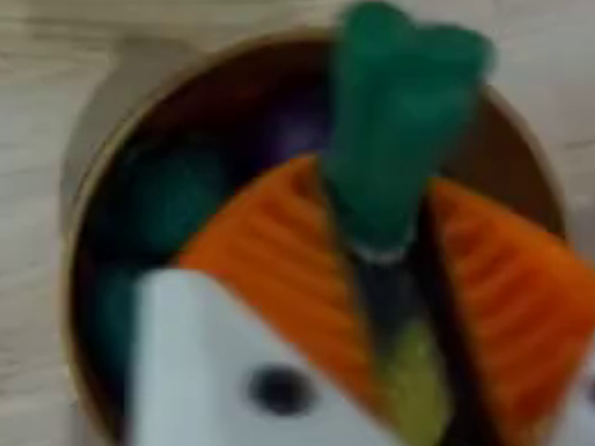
What depth would a depth sensor at the camera report for the point at (90,79) (centimetres)? No need to be exact. Just the number.
Answer:
30
quick q: the point at (536,51) under 80cm from the cam? (yes/no)
Answer:
Yes.
What distance is the point at (58,212) from the camera at (centimetres)? No need to be exact. Just the number.
Answer:
30
How far into the scene is the point at (53,120), counting from the camera (centimetres)? No need to be exact. Just the number.
Answer:
30
